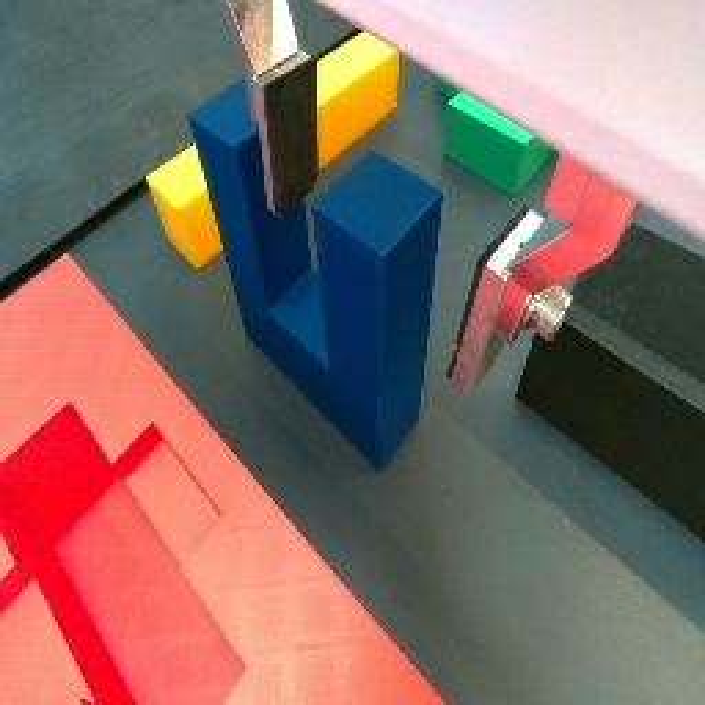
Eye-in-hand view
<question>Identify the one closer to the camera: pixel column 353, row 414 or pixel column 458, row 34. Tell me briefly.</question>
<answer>pixel column 458, row 34</answer>
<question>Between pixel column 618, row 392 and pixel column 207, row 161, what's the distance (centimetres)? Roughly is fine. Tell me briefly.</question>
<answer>About 18 centimetres, straight-line.</answer>
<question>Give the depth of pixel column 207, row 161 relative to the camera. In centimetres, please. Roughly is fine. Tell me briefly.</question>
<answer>Roughly 18 centimetres.</answer>
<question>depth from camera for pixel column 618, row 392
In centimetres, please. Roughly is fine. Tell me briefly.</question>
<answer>Estimated at 17 centimetres.</answer>
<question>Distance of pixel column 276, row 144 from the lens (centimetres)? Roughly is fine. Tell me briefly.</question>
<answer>Approximately 17 centimetres.</answer>
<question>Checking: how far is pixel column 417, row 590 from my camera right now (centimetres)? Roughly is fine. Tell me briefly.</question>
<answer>The camera is 18 centimetres from pixel column 417, row 590.</answer>
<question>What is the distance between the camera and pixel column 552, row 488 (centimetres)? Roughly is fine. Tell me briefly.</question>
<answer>About 19 centimetres from the camera.</answer>
